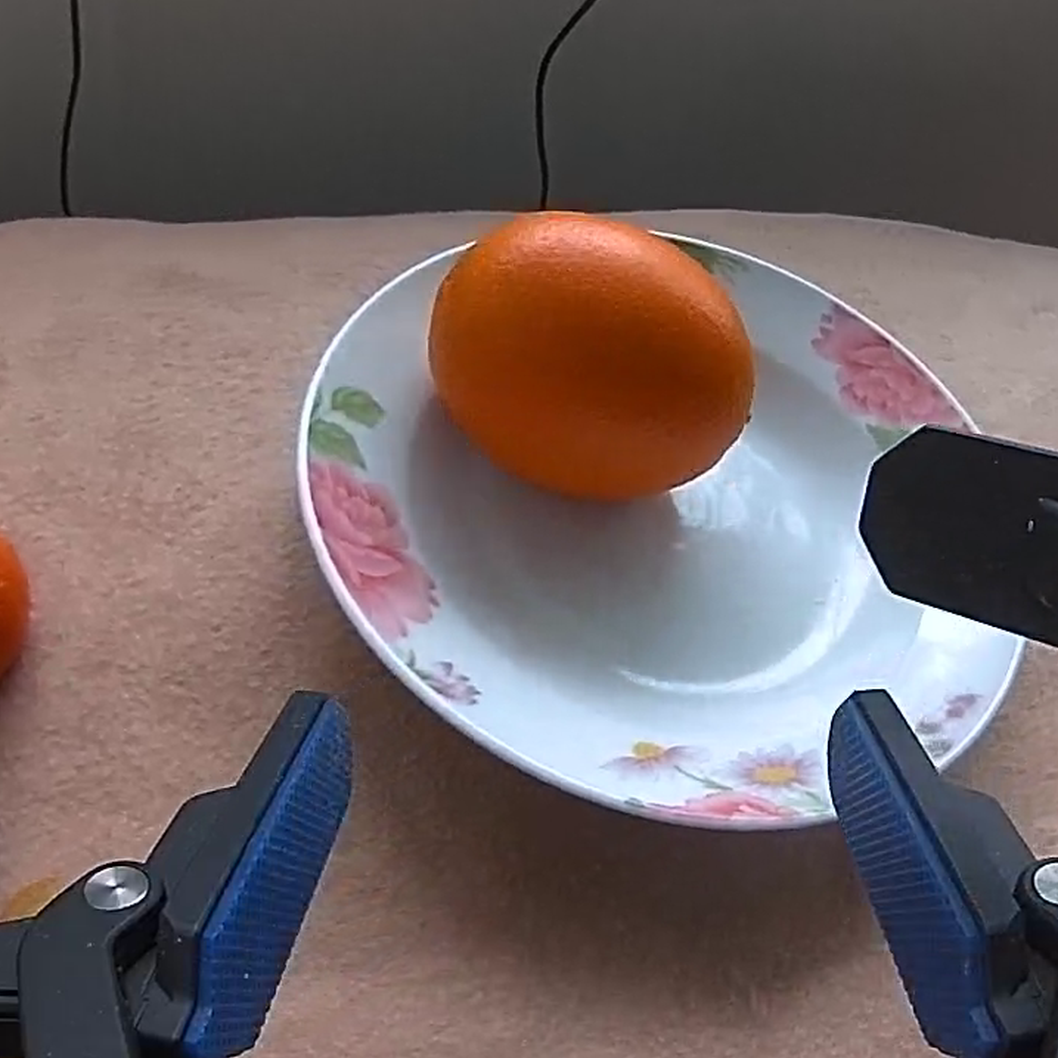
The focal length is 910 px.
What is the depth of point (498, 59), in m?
0.40
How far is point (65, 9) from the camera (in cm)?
31.0
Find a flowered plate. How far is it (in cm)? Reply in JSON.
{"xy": [661, 658], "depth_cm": 20.4}
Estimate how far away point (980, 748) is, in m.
0.21
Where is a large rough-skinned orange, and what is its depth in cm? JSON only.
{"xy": [588, 351], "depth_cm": 19.3}
